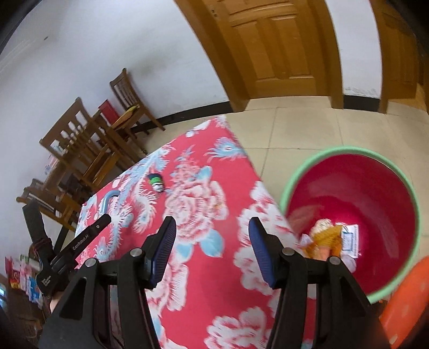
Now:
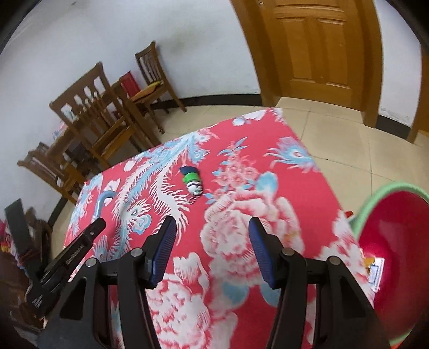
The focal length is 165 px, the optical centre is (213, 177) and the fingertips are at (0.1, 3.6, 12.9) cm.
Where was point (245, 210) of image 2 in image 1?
[190, 194]
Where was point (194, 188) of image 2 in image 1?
[157, 187]
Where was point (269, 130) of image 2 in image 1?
[210, 135]
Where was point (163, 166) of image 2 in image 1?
[139, 178]
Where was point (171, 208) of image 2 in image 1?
[145, 205]
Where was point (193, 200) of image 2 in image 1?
[159, 196]
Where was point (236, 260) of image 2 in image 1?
[184, 228]
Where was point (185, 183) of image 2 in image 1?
[151, 185]
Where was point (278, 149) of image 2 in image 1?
[214, 148]
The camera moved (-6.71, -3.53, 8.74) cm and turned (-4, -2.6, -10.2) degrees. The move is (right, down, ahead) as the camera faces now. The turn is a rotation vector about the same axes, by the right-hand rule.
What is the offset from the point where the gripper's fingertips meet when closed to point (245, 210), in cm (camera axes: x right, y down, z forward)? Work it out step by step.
In image 1: (190, 194)
Lens distortion: small
Corrected for the turn = (190, 194) rotated by (4, 2.6, 10.2) degrees = (196, 179)
Disparity in x = 196 - 245 = -49 px
Pixels from centre = 196 - 213 = -17 px
Depth = (focal length × move right - pixels from centre × move ahead) / disparity = (165 × (-6.71) - (-17) × 8.74) / (-49) = (-1107.15 - (-148.58)) / (-49) = -958.57 / (-49) = 19.6 cm
Right of the camera ≈ 4.0 cm
Down from the camera ≈ 3.9 cm
Offset = (right, down, depth) - fingertips = (4.0, 3.9, 19.6) - (0.1, 3.6, 12.9) = (3.9, 0.3, 6.7) cm
If I closed now, would that point be between the fingertips? no
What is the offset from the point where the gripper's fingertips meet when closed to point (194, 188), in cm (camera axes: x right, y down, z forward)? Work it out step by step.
In image 1: (157, 187)
Lens distortion: too large to triangulate
Depth by eye ≈ 21.8 cm
Right of the camera = (x - centre x) × depth / focal length = (194 - 213) × 21.8 / 165 = -2.5 cm
Down from the camera = (y - centre y) × depth / focal length = (188 - 177) × 21.8 / 165 = 1.5 cm
Offset = (right, down, depth) - fingertips = (-2.5, 1.5, 21.8) - (0.1, 3.6, 12.9) = (-2.6, -2.1, 8.9) cm
If I closed now, would that point be between the fingertips? no
